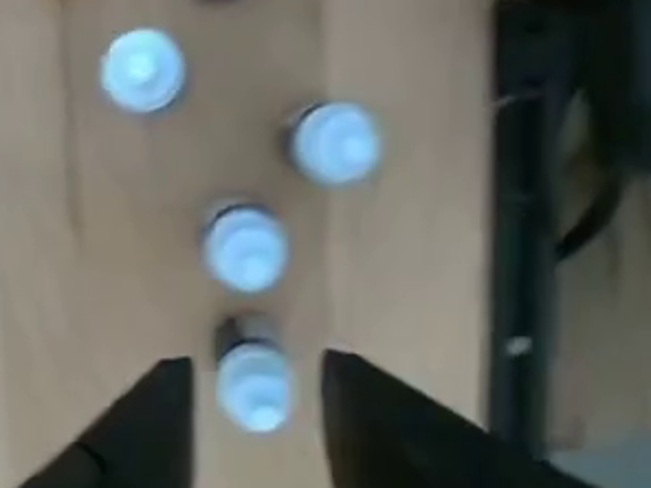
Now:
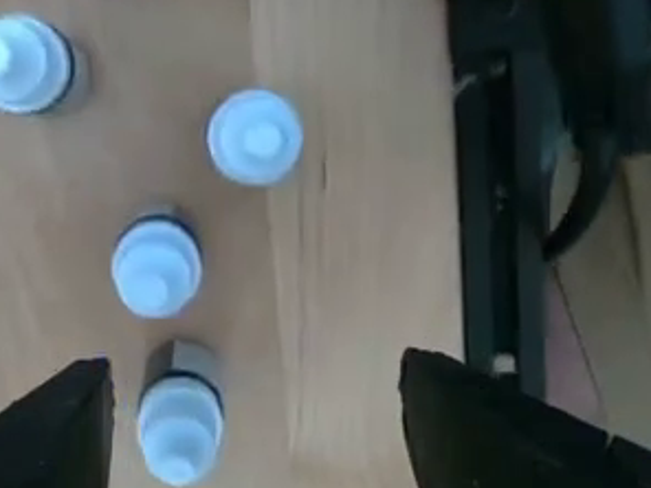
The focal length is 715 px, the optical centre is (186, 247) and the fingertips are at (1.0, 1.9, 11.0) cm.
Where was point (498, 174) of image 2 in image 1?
[522, 183]
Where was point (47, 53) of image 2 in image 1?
[173, 65]
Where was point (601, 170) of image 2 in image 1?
[620, 180]
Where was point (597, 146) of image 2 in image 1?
[616, 161]
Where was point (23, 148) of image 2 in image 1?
[121, 141]
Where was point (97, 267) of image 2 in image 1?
[180, 248]
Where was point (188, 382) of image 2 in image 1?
[262, 348]
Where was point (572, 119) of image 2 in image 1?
[598, 139]
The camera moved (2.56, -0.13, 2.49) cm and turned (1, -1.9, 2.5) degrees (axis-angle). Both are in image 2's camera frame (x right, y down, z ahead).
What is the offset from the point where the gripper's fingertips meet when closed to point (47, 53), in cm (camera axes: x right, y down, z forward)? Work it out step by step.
Match in image 1: (173, 65)
Lens distortion: small
With the camera's turn undone = (173, 65) rotated by (-1, 1.9, -2.5) degrees = (189, 78)
Disparity in x = 189 - 47 = 142 px
Pixels from centre = 189 - 186 = 3 px
Depth = (focal length * move right - pixels from centre * move ahead) / disparity = (715 * 2.56 - 3 * 2.49) / 142 = (1830.4 - 7.47) / 142 = 1822.93 / 142 = 12.8 cm
Right of the camera = (x - centre x) * depth / focal length = (47 - 186) * 12.8 / 715 = -2.5 cm
Down from the camera = (y - centre y) * depth / focal length = (53 - 247) * 12.8 / 715 = -3.5 cm
Offset = (right, down, depth) - fingertips = (-2.5, -3.5, 12.8) - (1.0, 1.9, 11.0) = (-3.5, -5.4, 1.8) cm
Would closing now pinch that exact spot? no
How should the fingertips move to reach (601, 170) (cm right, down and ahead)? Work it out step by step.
Match in image 1: (620, 180)
Lens distortion: small
With the camera's turn undone = (620, 180) rotated by (-1, 1.9, -2.5) degrees = (649, 172)
Disparity in x = 649 - 601 = 48 px
Pixels from centre = 649 - 186 = 463 px
Depth = (focal length * move right - pixels from centre * move ahead) / disparity = (715 * 2.56 - 463 * 2.49) / 48 = (1830.4 - 1152.87) / 48 = 677.53 / 48 = 14.1 cm
Right of the camera = (x - centre x) * depth / focal length = (601 - 186) * 14.1 / 715 = 8.2 cm
Down from the camera = (y - centre y) * depth / focal length = (170 - 247) * 14.1 / 715 = -1.5 cm
Offset = (right, down, depth) - fingertips = (8.2, -1.5, 14.1) - (1.0, 1.9, 11.0) = (7.2, -3.4, 3.1) cm
Would closing now pinch that exact spot? no
